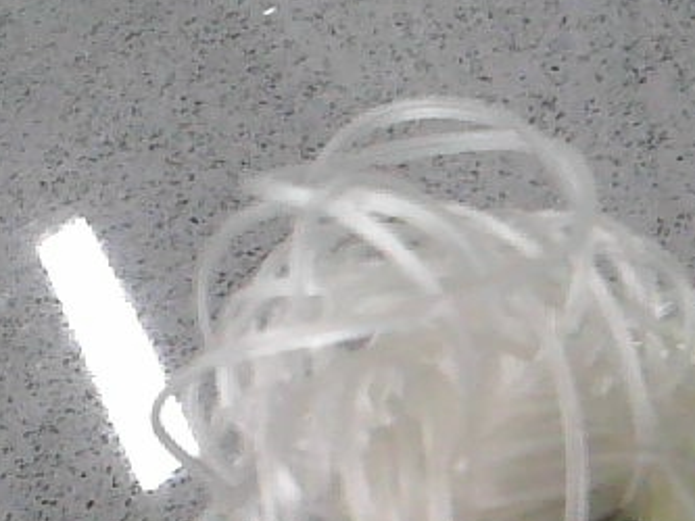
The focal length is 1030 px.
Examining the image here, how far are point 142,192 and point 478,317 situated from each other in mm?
300

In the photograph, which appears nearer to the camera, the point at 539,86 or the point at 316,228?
the point at 316,228

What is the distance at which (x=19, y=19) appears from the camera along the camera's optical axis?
0.51 m

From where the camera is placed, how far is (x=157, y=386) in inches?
13.17

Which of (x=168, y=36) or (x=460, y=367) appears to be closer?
(x=460, y=367)

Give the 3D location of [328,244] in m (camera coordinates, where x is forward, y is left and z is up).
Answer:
(0.138, 0.002, 0.002)

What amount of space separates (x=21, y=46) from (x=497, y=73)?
0.24m

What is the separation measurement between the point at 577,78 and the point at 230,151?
0.432ft

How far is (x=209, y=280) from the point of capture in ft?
1.17

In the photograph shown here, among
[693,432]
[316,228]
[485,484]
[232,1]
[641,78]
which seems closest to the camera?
[485,484]

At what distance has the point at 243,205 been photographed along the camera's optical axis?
0.37 meters

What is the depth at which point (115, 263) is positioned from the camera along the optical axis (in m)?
0.38

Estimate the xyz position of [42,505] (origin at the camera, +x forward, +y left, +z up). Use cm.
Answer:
(32.1, 9.4, -7.6)

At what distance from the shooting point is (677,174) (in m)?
0.31

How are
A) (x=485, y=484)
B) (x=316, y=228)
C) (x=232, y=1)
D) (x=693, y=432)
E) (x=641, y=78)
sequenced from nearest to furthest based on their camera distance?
(x=485, y=484)
(x=316, y=228)
(x=693, y=432)
(x=641, y=78)
(x=232, y=1)

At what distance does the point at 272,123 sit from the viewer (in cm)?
39.8

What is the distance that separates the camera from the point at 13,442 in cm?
34.2

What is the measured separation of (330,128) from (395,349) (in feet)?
0.91

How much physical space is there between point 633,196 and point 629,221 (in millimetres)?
10

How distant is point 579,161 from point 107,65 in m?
0.23

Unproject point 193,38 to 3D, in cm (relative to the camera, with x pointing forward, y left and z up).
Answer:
(45.2, 6.5, 9.4)

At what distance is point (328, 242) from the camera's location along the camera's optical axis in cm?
13.8

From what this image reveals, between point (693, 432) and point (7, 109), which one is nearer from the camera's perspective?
point (693, 432)
